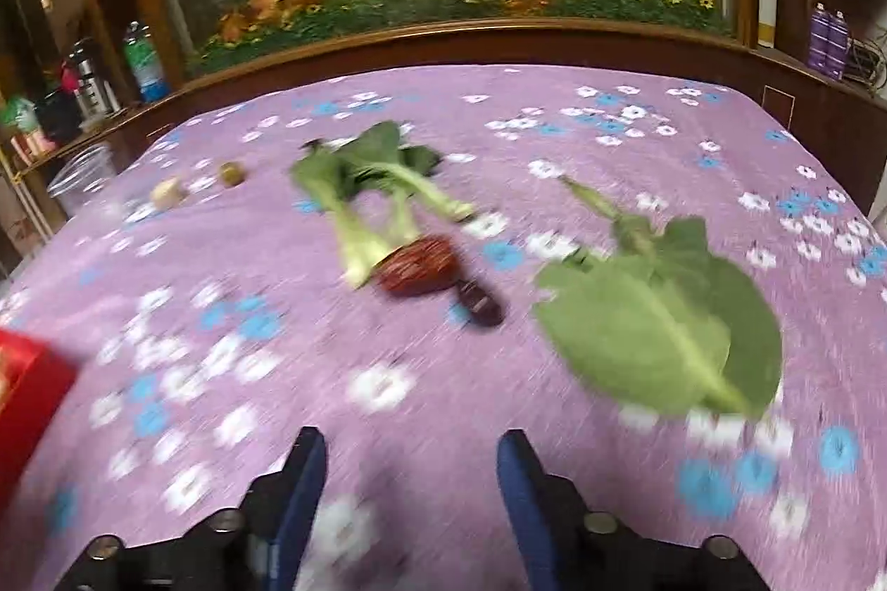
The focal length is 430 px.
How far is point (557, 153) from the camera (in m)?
0.30
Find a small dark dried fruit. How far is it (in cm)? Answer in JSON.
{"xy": [424, 267], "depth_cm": 20.3}
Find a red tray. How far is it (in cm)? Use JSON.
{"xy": [41, 378], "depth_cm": 19.9}
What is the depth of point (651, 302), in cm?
16.6
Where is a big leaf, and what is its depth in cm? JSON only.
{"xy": [624, 327], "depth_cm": 16.7}
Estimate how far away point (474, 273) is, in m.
0.22
